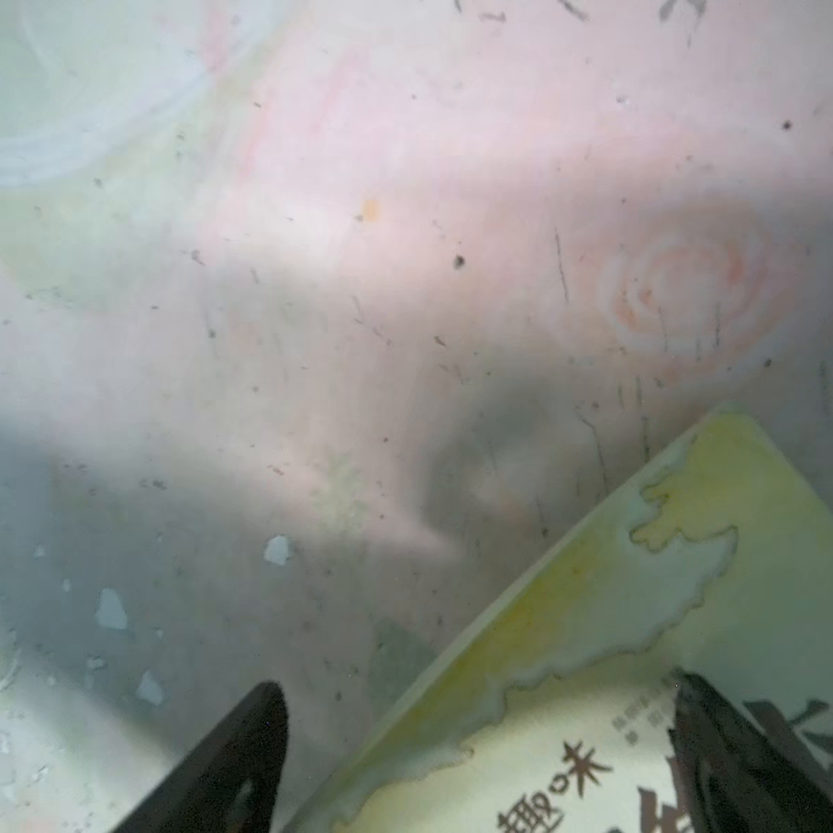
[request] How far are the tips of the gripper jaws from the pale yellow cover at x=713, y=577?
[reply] 5.7 cm
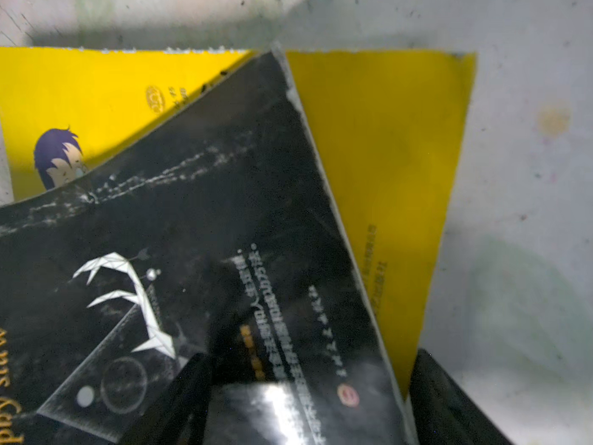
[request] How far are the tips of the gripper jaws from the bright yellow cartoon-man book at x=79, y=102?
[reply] 13.1 cm
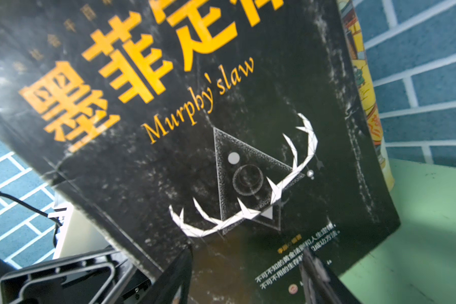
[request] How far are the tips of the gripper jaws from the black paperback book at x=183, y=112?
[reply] 7.8 cm
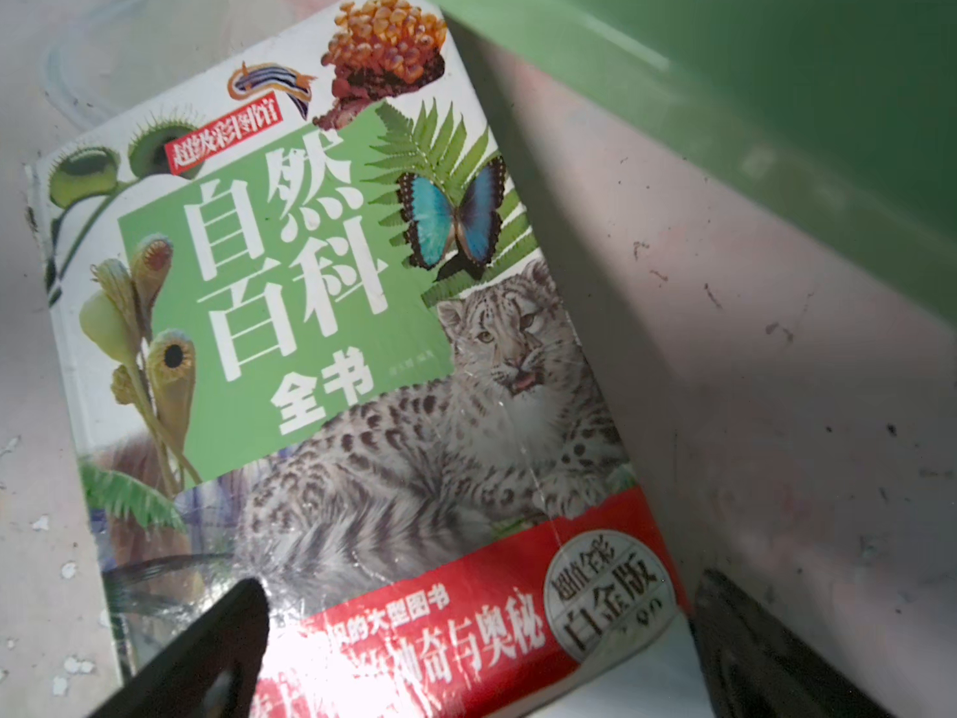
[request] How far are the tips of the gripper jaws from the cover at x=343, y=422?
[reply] 7.0 cm
